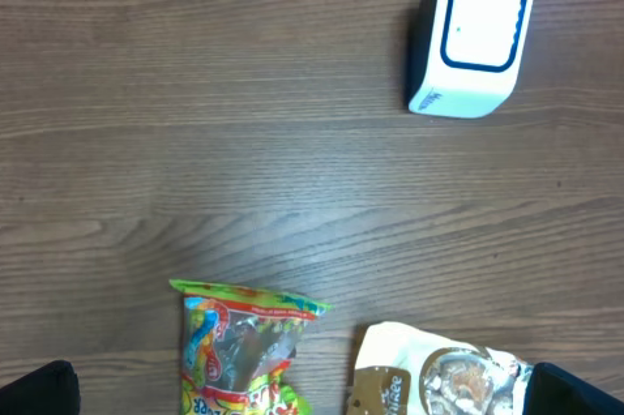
How far must the fingertips go to be at the snack packet at (246,324)?
=> ~282mm
To get the tool pointing straight at the white barcode scanner, which way do I go and by how much?
=> 154mm right / 71mm up
How far ahead, along the approach direction, is the white barcode scanner from the gripper fingers?
=> ~347mm
